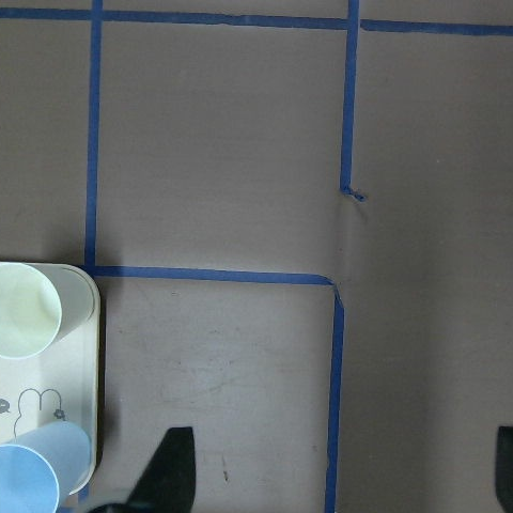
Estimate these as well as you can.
In this picture, how far from the camera is the tray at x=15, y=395 in centimeters? Format: JSON -> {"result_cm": 48.1}
For the next grasp on the tray, shift left or shift right? Format: JSON -> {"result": "left"}
